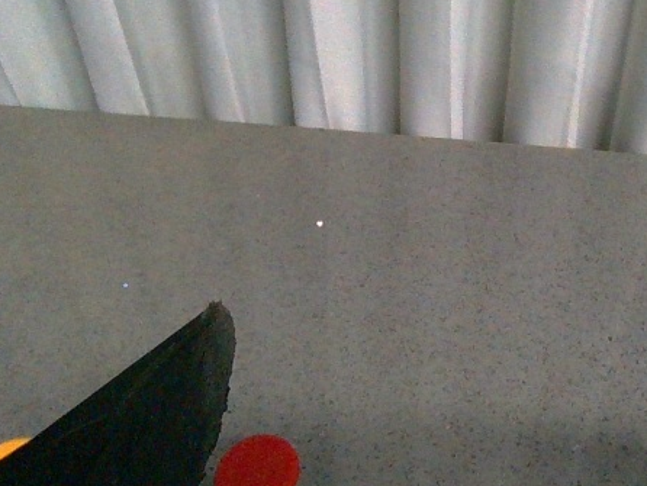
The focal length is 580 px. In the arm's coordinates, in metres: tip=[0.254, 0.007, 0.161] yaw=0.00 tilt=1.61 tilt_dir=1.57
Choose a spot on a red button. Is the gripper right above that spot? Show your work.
Red button: at (256, 476)
Spot straight below the gripper: below the picture
Offset right in the picture ≈ -0.073 m
Offset up in the picture ≈ 0.092 m
Picture right, in the arm's axes = (cos(yaw), sin(yaw)) = (cos(0.00), sin(0.00)) = (1.000, 0.000)
Picture up, in the arm's axes = (-sin(yaw), cos(yaw)) = (0.000, 1.000)
Move = offset right * picture right + offset up * picture up = -0.073 * (1.000, 0.000) + 0.092 * (0.000, 1.000) = (-0.073, 0.092) m
New position = tip + move = (0.254, 0.007) + (-0.073, 0.092) = (0.181, 0.099) m
Distance to move = sqrt((-0.073)^2 + 0.092^2) = 0.117 m
Lined up (within 0.02 m)? 0.117 >= 0.02, so no
